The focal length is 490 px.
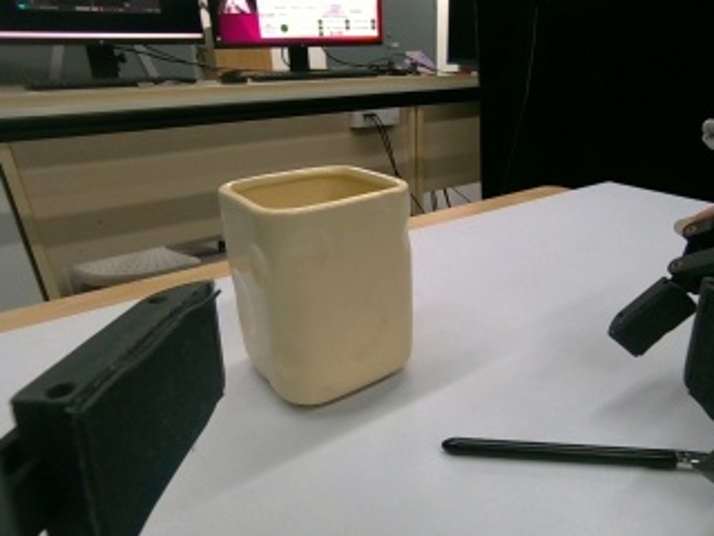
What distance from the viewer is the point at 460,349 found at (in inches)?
11.87

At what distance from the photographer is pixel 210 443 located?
9.52 inches

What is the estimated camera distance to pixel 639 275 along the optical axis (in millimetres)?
380

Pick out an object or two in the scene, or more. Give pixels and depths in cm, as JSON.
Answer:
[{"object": "cream cup", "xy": [317, 278], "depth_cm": 22.9}]

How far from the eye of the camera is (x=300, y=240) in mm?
219

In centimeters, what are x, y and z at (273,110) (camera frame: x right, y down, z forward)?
(-19.4, -37.0, 116.0)

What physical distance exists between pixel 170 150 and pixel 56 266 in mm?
425

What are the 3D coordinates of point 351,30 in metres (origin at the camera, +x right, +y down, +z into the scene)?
(-0.018, -0.891, 1.819)

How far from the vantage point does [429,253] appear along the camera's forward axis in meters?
0.457

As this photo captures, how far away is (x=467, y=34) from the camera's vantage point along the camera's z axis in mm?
2393

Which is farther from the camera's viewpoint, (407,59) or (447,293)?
(407,59)

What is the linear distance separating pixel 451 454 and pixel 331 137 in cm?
146.7

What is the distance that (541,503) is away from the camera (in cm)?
19.1

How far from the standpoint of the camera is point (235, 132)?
4.739ft

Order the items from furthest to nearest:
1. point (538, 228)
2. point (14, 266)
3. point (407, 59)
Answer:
1. point (407, 59)
2. point (14, 266)
3. point (538, 228)

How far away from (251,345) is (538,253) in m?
0.284

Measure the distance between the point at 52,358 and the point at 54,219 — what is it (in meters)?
1.142

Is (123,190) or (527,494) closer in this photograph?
(527,494)
